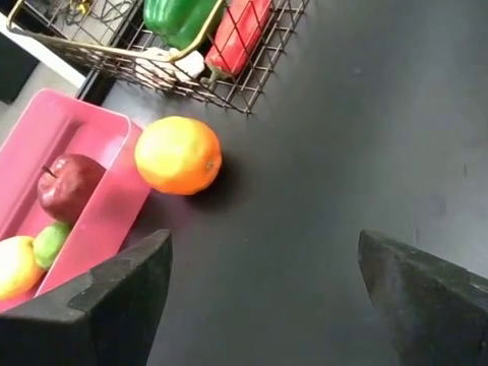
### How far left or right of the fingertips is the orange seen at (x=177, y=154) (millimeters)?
left 59

